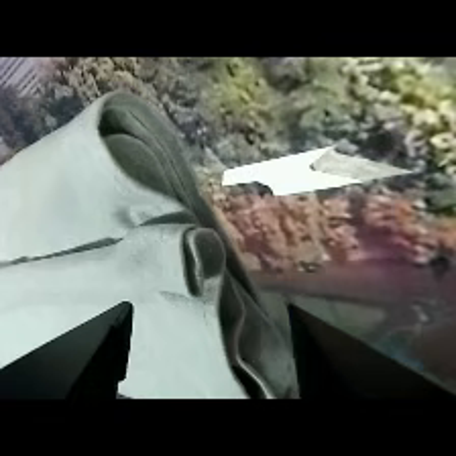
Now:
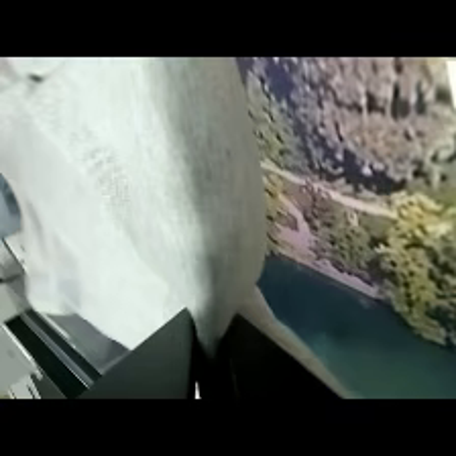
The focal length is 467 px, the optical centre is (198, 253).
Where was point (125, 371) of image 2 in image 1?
on the gripper
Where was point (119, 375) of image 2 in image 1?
on the gripper
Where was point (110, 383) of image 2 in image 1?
on the gripper
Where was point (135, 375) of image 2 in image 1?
on the gripper
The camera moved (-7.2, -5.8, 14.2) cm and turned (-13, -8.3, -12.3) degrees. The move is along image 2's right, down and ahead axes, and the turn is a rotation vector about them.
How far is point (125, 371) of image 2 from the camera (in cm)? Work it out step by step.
Match in image 1: it moves with the camera, so can't triangulate
Depth by eye ≈ 11.0 cm
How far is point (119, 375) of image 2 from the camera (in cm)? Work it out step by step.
Match in image 1: it moves with the camera, so can't triangulate
Depth by eye ≈ 10.8 cm
